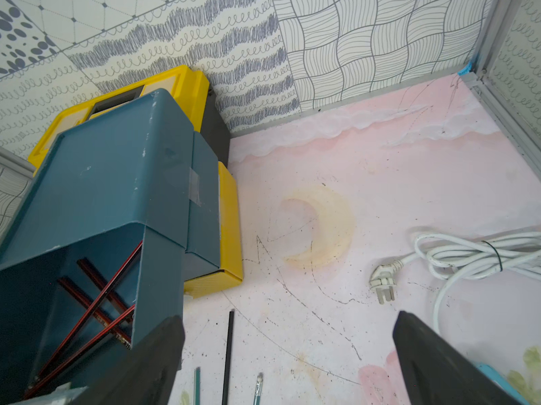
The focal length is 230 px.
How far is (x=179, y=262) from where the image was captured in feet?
0.811

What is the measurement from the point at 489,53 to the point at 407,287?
1.610ft

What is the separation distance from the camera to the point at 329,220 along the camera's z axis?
0.392 meters

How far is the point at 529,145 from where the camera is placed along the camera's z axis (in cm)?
34.8

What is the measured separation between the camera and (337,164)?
442 mm

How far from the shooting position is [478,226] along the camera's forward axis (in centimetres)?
30.6

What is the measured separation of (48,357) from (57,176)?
0.191m

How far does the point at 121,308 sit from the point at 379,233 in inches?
13.82

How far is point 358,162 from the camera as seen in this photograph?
1.400ft

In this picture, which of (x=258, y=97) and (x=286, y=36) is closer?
(x=286, y=36)

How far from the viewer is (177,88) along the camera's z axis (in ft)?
1.351

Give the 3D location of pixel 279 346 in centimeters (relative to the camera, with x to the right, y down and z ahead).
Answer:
(1.4, 19.2, 32.8)

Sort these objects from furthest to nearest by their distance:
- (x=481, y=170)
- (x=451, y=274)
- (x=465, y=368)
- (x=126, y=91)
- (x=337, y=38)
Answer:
(x=126, y=91) → (x=337, y=38) → (x=481, y=170) → (x=451, y=274) → (x=465, y=368)

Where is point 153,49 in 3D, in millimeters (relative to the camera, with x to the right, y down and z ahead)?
(-227, -281, 458)

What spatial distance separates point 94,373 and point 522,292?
482mm

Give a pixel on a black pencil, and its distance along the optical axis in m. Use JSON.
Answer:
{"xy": [228, 350], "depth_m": 0.346}

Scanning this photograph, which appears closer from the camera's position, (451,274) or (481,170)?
(451,274)

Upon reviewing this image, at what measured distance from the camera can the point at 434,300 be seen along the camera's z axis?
0.940 feet
